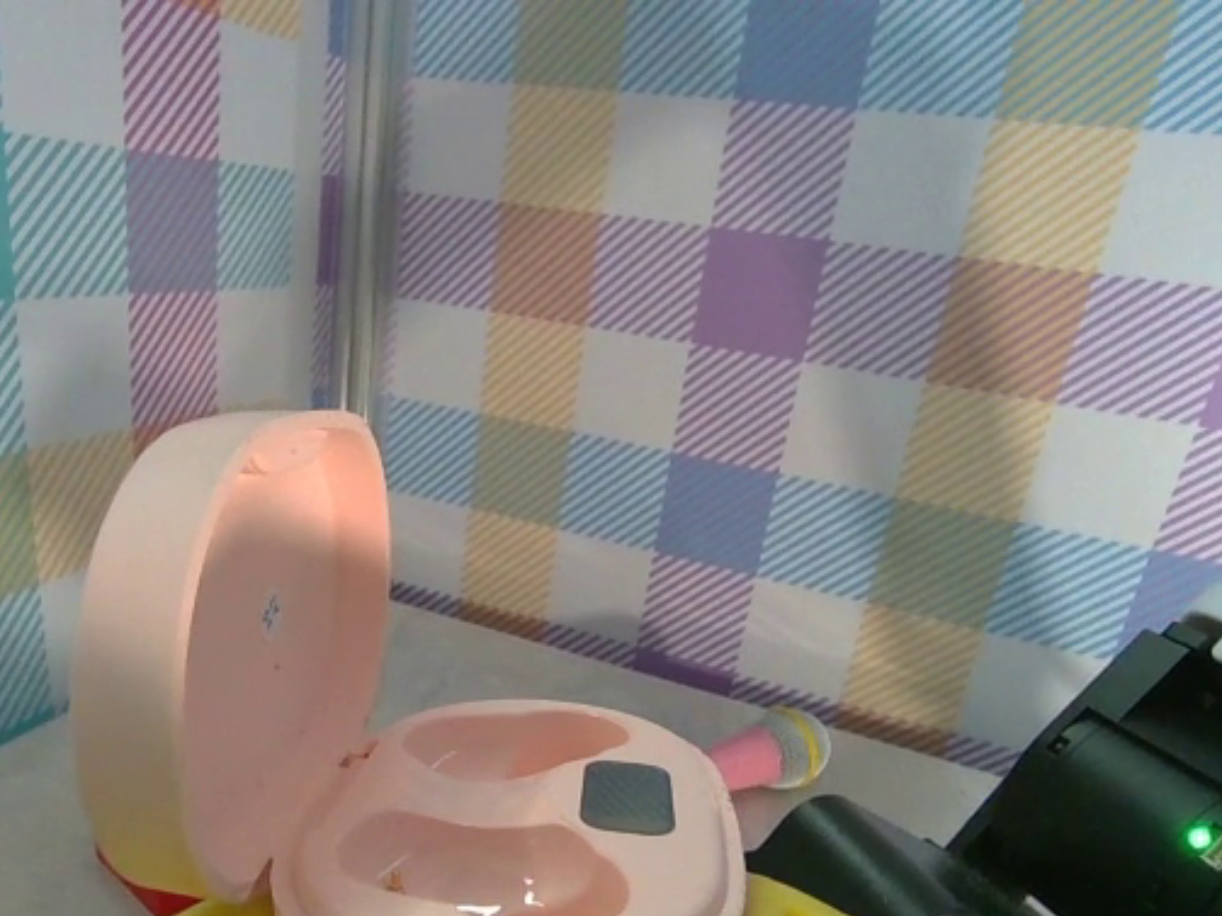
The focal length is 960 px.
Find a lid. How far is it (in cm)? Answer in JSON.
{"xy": [234, 606], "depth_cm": 8.1}
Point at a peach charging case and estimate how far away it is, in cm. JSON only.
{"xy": [504, 880], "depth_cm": 7.6}
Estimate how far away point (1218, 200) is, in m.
0.597
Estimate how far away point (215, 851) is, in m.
0.072
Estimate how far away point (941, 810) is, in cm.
62.3
